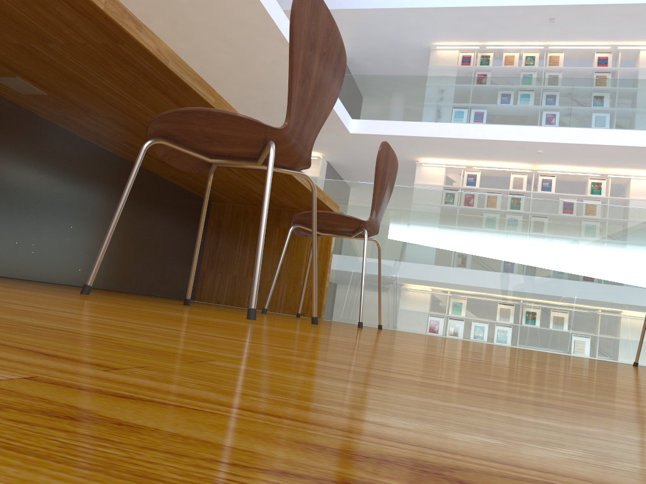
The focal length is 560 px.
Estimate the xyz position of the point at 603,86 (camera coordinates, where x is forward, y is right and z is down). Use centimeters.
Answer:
(761, 381, -212)

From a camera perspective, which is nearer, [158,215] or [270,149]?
[270,149]

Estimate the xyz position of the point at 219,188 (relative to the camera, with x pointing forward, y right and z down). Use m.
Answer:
(2.72, -0.51, -0.26)

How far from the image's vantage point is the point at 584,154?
7.86m

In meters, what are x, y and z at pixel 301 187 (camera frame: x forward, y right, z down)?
(2.44, -0.09, -0.24)

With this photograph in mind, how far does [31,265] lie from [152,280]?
75 cm

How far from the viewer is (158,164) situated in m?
2.40

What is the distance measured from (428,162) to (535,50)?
97.4 inches

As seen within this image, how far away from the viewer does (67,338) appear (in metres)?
0.26

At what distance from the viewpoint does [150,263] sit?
2624 mm

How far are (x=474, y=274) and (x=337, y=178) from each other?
26.4 feet

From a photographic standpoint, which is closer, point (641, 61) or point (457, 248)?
point (457, 248)

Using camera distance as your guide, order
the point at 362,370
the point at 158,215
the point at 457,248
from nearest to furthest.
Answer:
the point at 362,370, the point at 158,215, the point at 457,248

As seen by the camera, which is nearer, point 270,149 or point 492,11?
point 270,149

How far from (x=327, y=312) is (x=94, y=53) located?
193 cm

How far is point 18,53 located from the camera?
1.39m

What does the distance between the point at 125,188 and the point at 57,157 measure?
3.34ft

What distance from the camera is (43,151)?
6.36 ft

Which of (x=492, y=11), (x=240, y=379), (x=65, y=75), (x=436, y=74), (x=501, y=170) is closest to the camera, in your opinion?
(x=240, y=379)

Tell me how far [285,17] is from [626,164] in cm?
531

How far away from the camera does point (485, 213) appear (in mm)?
2904

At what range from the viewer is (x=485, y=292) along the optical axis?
2.84 metres

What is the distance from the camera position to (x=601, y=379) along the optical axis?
0.61 metres
